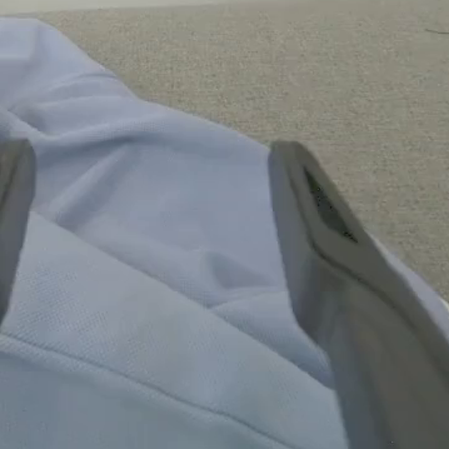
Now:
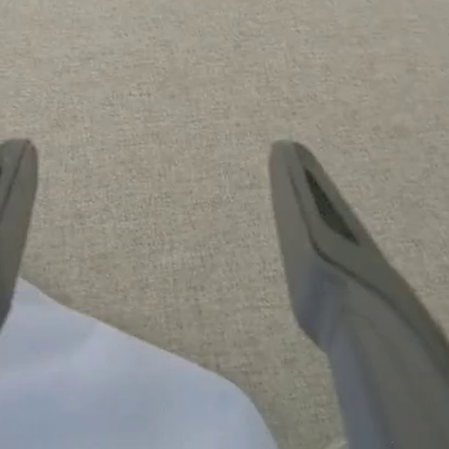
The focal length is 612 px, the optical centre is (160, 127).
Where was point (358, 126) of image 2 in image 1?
out of view
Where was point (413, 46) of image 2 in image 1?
out of view
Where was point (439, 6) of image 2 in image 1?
out of view
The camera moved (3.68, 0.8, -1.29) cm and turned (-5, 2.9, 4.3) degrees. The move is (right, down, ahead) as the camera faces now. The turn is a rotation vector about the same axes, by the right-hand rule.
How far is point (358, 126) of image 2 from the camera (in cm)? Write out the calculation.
In image 1: out of view, so can't triangulate
Estimated depth ≈ 27.8 cm
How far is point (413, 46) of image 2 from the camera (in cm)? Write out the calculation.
In image 1: out of view, so can't triangulate
Estimated depth ≈ 32.3 cm
